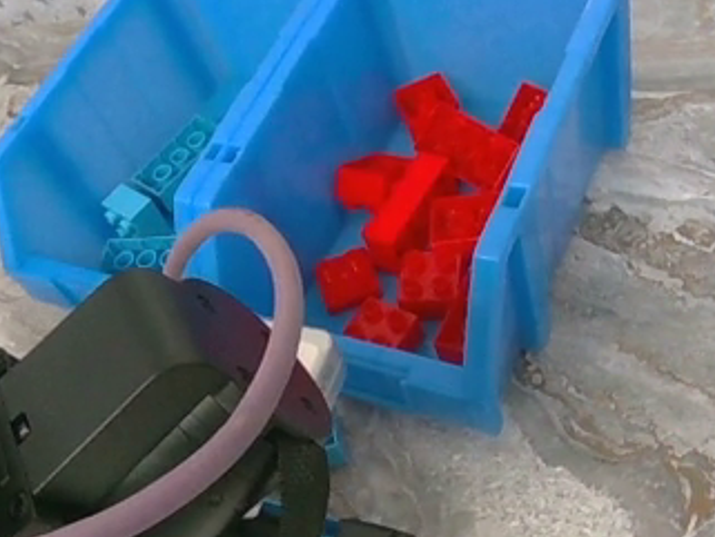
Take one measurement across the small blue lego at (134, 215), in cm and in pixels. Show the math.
Real size ≈ 3.8 cm
Opposite edges: (118, 186), (146, 237)
Size in pixels = √((146 − 118)² + (237 − 186)²) = 58 px
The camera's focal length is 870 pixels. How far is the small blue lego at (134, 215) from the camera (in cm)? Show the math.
Distance = focal length × real size / size in pixels = 870 × 3.8 / 58 = 57.0 cm
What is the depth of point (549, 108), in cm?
37.0
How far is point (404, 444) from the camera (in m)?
0.431
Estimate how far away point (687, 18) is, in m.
0.524
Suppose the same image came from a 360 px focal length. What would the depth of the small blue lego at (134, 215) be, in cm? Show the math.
Distance = focal length × real size / size in pixels = 360 × 3.8 / 58 = 23.6 cm
